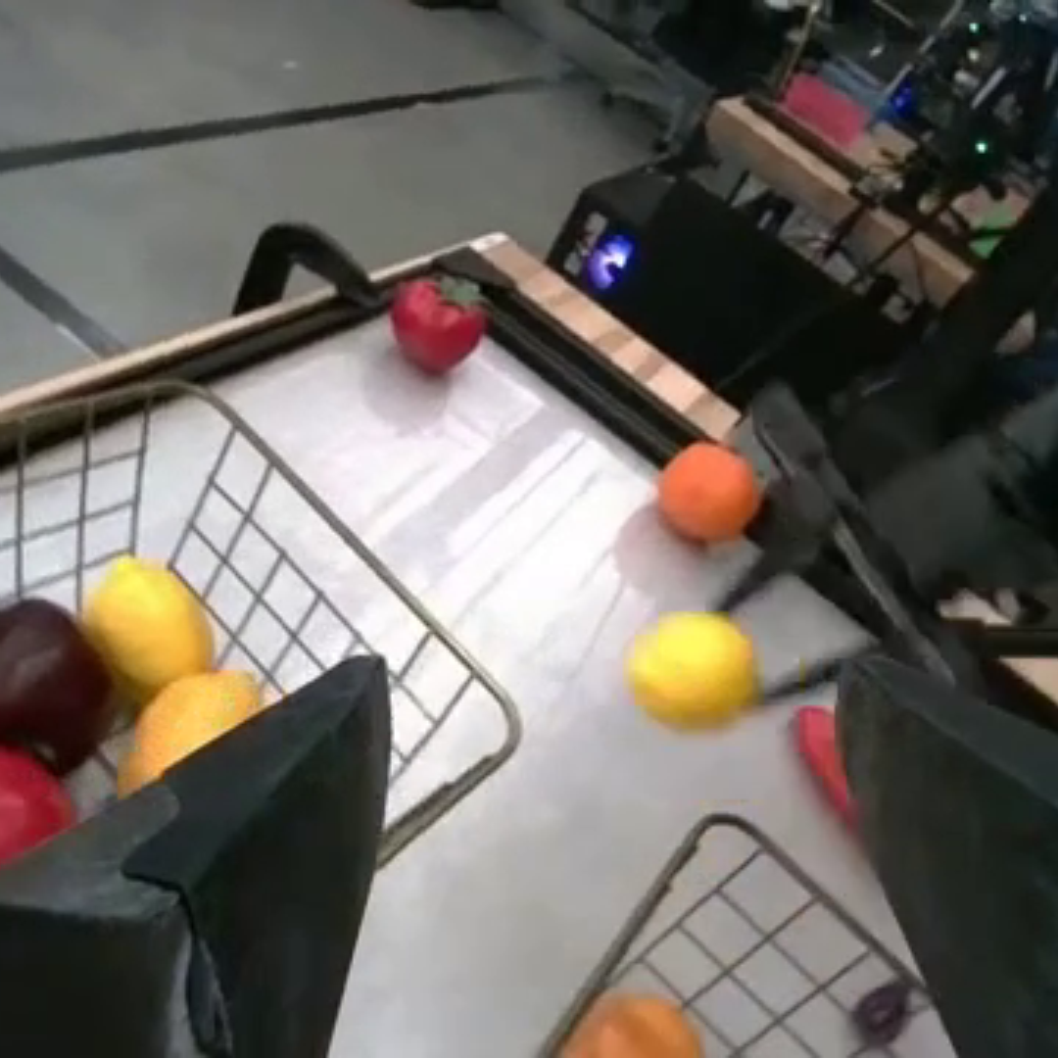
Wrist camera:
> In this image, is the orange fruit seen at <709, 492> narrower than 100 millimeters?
yes
